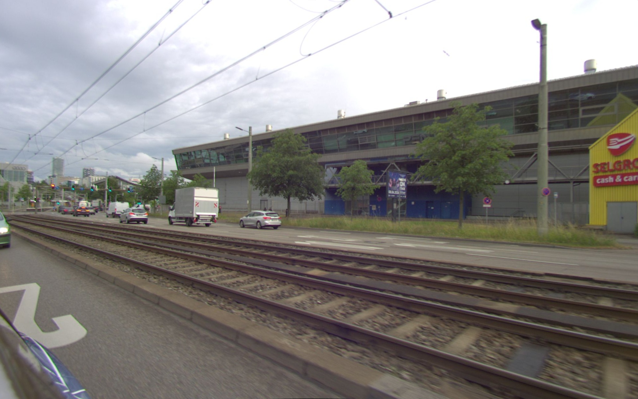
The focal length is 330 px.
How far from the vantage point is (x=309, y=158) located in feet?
110

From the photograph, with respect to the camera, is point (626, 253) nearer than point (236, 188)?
Yes

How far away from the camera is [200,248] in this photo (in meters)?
12.0

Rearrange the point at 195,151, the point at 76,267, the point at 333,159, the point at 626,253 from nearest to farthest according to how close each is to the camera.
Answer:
the point at 76,267
the point at 626,253
the point at 333,159
the point at 195,151

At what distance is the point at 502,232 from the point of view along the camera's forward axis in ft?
60.6

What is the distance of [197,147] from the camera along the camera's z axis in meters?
78.7

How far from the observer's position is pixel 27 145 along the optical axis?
26.6m

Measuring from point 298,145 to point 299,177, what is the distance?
17.1ft

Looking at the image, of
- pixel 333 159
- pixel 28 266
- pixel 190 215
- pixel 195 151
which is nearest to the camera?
pixel 28 266

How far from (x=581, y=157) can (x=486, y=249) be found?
34.7 metres

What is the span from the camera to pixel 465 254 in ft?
36.8

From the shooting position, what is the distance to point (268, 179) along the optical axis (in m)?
34.2

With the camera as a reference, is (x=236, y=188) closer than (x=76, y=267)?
No

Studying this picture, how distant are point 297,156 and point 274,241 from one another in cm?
2322

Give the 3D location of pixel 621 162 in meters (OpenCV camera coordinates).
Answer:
(21.96, -2.51, 23.68)

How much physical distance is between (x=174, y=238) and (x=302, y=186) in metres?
19.8

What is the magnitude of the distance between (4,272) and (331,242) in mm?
11478

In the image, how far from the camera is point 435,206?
4490cm

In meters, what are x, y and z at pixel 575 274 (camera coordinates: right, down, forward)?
(5.92, 1.67, 7.50)

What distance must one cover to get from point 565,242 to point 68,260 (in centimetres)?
2008

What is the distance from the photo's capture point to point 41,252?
10.7m

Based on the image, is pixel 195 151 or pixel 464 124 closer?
pixel 464 124

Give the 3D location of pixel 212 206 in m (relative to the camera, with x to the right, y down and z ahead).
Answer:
(-8.52, 0.66, 27.72)
